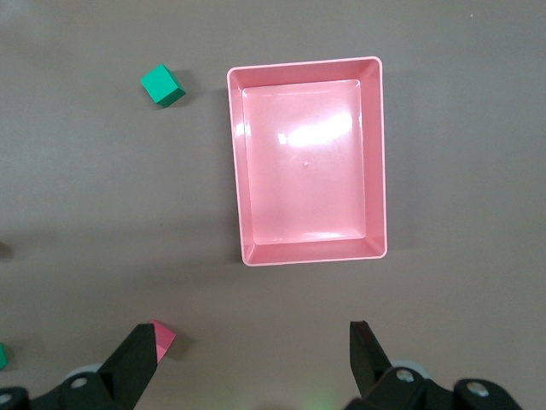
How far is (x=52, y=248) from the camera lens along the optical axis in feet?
2.166

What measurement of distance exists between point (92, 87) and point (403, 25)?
0.580 m

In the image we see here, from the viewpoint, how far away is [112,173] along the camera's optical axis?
636 mm

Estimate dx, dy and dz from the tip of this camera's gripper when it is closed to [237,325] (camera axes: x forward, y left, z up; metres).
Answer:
(0.509, 0.066, -0.184)

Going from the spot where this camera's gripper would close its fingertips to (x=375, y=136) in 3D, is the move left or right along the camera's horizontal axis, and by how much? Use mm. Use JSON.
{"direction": "right", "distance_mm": 179}

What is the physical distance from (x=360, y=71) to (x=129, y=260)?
0.562 meters

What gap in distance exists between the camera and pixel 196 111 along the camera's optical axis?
2.016 feet

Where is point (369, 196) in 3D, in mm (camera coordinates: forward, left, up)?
(601, -172, 19)

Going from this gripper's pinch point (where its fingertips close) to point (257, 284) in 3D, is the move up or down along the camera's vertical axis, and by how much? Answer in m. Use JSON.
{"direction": "down", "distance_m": 0.097}

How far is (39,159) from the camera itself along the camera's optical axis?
0.635 m

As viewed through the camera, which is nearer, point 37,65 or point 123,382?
point 123,382

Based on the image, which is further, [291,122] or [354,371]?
[291,122]

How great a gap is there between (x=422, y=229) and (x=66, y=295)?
72.8 cm

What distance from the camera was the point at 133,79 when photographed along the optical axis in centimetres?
60.9

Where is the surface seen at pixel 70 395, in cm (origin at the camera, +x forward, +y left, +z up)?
(9.7, 6.1, -5.6)

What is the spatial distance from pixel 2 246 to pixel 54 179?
0.181 m

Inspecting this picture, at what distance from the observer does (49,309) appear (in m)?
0.680

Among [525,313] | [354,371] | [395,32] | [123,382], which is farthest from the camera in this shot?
[525,313]

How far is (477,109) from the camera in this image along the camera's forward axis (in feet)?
1.962

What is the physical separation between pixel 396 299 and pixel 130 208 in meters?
0.555

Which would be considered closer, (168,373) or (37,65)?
(37,65)

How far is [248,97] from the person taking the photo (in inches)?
23.89

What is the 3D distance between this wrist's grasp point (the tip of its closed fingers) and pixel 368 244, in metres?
0.476

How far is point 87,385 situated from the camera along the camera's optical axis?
102mm

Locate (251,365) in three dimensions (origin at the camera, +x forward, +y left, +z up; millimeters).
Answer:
(684, 49, -330)

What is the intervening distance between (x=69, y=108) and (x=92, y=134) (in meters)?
0.064

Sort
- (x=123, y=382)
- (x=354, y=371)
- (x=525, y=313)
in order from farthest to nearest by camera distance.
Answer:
(x=525, y=313)
(x=354, y=371)
(x=123, y=382)
